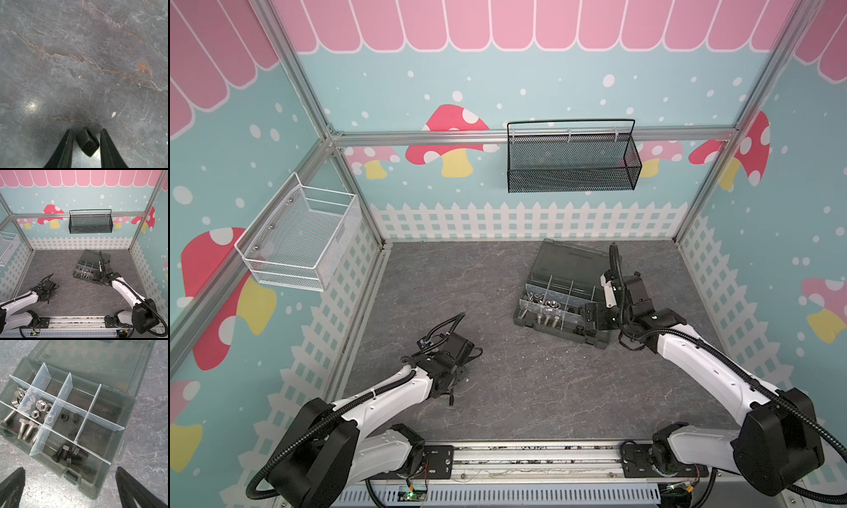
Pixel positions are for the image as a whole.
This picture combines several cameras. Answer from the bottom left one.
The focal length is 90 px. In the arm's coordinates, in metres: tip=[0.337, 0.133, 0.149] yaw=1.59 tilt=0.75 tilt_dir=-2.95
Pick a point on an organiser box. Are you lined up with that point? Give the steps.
Organiser box: at (89, 488)
Where the gripper would land if it went straight down: (77, 460)
Error right in the image ≈ 0.023 m
Error up in the image ≈ -0.050 m
Image right, in the arm's axes = (cos(yaw), sin(yaw)) = (cos(1.59), sin(1.59)) = (-0.019, 1.000)
Image up, in the arm's axes = (-sin(yaw), cos(yaw)) = (-1.000, -0.019)
Move = error right · image right + error up · image up = 0.023 · (-0.019, 1.000) + (-0.050) · (-1.000, -0.019) = (0.050, 0.024) m
New position = tip + move = (0.337, 0.133) + (0.050, 0.024) = (0.387, 0.157) m
Distance to move = √(0.050² + 0.024²) = 0.055 m
Lined up (within 0.02 m)? 0.055 ≥ 0.02, so no
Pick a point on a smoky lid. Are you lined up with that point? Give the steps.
Smoky lid: at (98, 361)
Where the gripper would land if it went straight down: (77, 460)
Error right in the image ≈ 0.064 m
Error up in the image ≈ 0.249 m
Image right, in the arm's axes = (cos(yaw), sin(yaw)) = (cos(1.59), sin(1.59)) = (-0.019, 1.000)
Image up, in the arm's axes = (-sin(yaw), cos(yaw)) = (-1.000, -0.019)
Move = error right · image right + error up · image up = 0.064 · (-0.019, 1.000) + 0.249 · (-1.000, -0.019) = (-0.250, 0.059) m
New position = tip + move = (0.337, 0.133) + (-0.250, 0.059) = (0.087, 0.192) m
Distance to move = √((-0.250)² + 0.059²) = 0.257 m
Lined up (within 0.02 m)? 0.257 ≥ 0.02, so no
